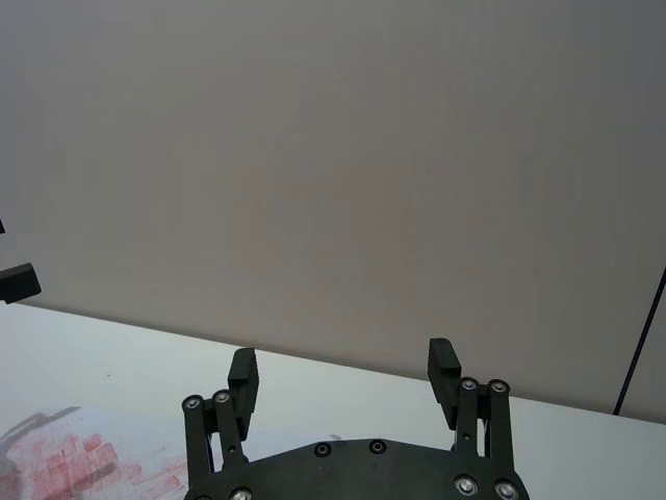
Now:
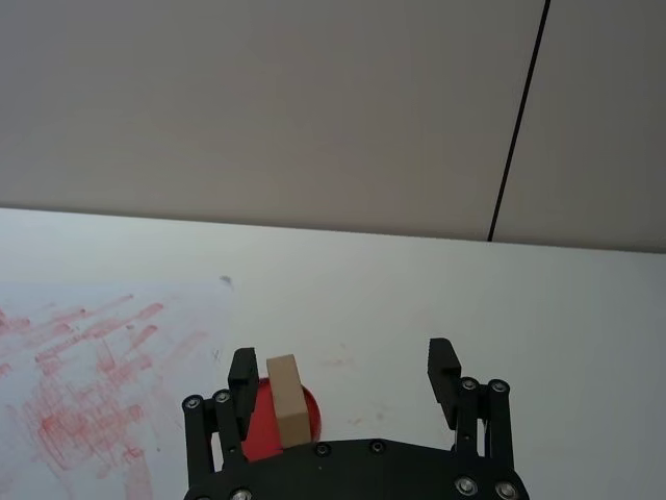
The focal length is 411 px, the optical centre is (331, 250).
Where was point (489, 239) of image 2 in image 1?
[615, 412]
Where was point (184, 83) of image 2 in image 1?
[311, 231]
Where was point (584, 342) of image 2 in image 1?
out of view
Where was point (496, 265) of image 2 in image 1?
[636, 452]
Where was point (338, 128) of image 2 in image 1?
[460, 286]
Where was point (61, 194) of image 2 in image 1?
[171, 312]
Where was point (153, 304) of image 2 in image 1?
hidden
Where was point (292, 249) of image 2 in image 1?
[400, 402]
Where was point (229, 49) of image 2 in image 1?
[361, 206]
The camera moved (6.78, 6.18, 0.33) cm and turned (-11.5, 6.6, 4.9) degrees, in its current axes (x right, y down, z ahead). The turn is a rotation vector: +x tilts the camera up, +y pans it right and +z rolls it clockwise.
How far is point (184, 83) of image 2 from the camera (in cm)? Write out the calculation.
Same point in image 1: (311, 231)
Lens distortion: small
Corrected for the turn = (311, 231) rotated by (11.5, -6.6, -4.9) degrees = (256, 150)
Parallax in x = 256 - 184 = 72 px
Pixels from centre = 256 - 331 = -75 px
Depth = (focal length × move right - pixels from centre × move ahead) / parallax = (411 × 6.78 - (-75) × 0.33) / 72 = (2786.58 - (-24.75)) / 72 = 2811.33 / 72 = 39.0 cm
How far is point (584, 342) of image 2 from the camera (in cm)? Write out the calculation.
Same point in image 1: out of view, so can't triangulate
Depth by eye ≈ 32.5 cm
